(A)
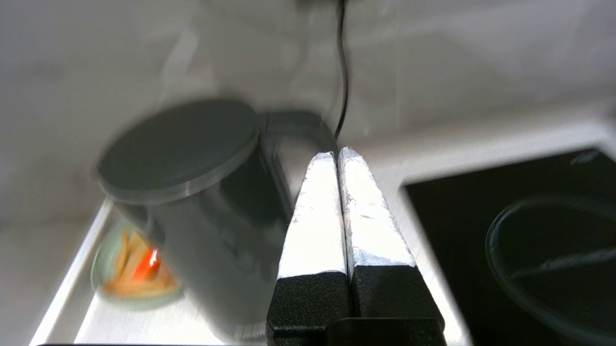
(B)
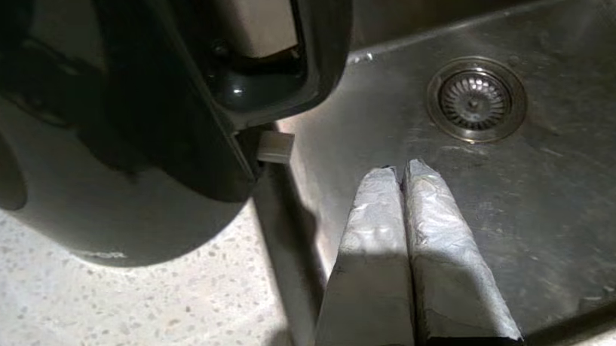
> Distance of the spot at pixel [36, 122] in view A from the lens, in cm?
43.9cm
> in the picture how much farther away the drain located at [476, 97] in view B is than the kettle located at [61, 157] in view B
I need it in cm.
38.6cm
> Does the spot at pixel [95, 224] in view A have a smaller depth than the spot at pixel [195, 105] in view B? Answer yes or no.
no
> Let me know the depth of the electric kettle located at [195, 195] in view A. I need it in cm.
22.3cm
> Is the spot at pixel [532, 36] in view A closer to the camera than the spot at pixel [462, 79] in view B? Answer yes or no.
yes
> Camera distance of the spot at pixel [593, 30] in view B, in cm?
59.3cm
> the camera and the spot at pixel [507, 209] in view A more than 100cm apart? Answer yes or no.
no
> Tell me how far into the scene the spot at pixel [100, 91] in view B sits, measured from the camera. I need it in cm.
16.9cm
